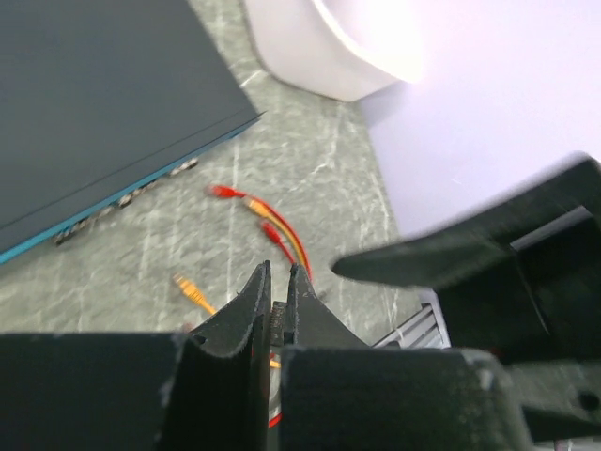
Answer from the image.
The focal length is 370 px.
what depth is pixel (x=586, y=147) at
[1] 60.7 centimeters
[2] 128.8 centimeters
[1]

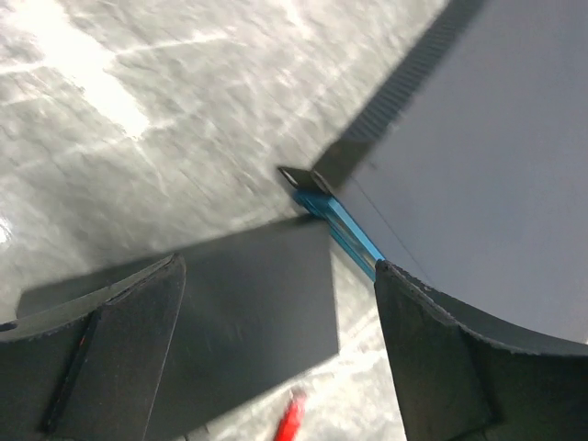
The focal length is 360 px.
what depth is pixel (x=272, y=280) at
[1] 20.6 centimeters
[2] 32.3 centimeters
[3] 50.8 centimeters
[1]

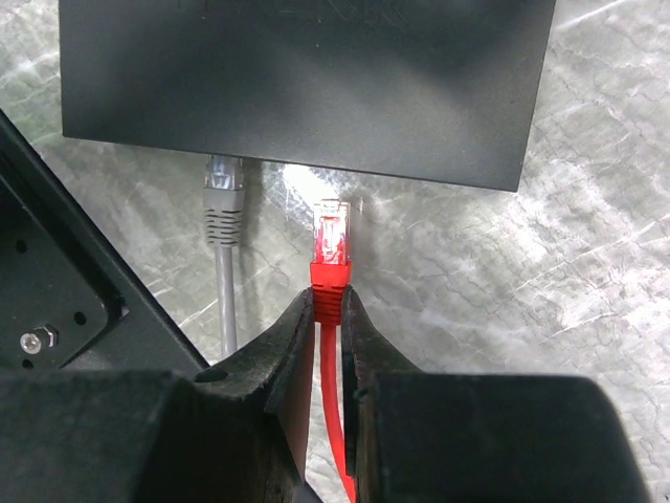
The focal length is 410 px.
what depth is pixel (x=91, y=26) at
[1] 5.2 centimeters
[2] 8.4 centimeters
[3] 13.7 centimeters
[3]

